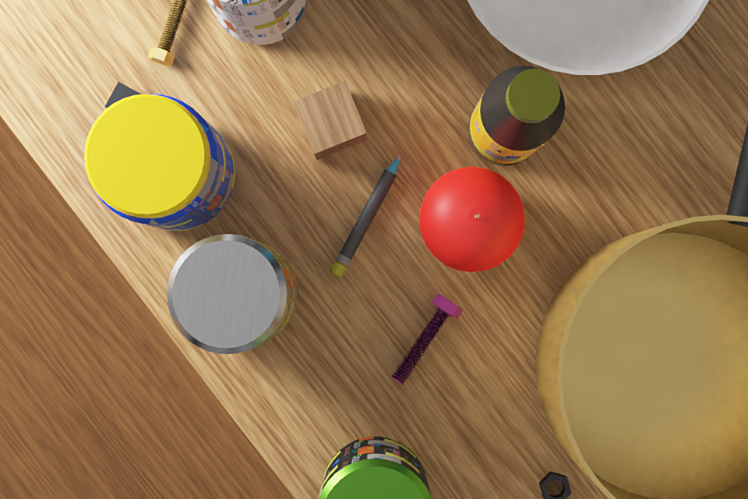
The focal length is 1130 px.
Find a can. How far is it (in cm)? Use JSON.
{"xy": [231, 293], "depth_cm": 69.1}
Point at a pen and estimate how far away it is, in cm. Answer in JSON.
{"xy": [365, 219], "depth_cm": 79.2}
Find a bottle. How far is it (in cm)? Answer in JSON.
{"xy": [516, 115], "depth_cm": 65.9}
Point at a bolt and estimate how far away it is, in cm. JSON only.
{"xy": [168, 35], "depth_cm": 79.5}
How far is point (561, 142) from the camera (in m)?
0.804
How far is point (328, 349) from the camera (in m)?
0.799
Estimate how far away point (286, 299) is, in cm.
69.4
